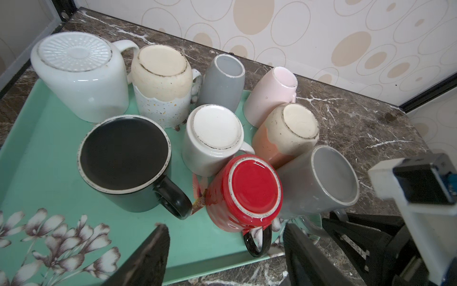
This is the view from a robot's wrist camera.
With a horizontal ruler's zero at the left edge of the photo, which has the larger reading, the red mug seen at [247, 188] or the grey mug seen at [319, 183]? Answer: The grey mug
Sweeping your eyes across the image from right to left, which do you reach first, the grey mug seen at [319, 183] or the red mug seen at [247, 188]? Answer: The grey mug
